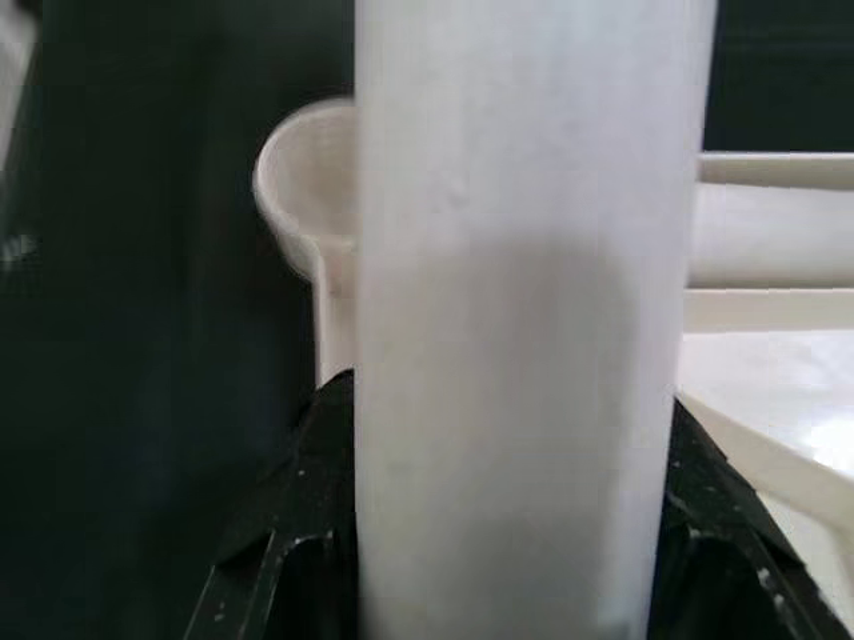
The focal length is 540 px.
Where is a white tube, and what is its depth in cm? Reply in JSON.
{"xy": [529, 130], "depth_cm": 5.2}
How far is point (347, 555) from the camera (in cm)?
6.2
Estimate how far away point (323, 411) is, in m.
0.078
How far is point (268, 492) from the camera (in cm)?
6.7
